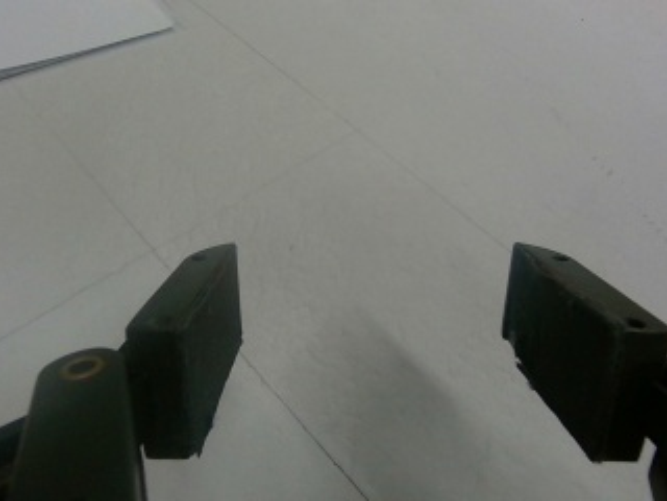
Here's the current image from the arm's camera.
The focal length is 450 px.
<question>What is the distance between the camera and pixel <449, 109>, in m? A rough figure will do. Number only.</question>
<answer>0.20</answer>
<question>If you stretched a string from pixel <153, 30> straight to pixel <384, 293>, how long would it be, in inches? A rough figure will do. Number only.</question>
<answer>6</answer>
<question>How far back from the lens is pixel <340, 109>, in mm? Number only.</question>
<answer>189</answer>
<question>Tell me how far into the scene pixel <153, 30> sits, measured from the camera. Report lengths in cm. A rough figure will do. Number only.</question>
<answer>20</answer>
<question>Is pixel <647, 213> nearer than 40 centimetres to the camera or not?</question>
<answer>Yes.</answer>
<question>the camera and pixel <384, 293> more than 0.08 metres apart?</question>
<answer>Yes.</answer>
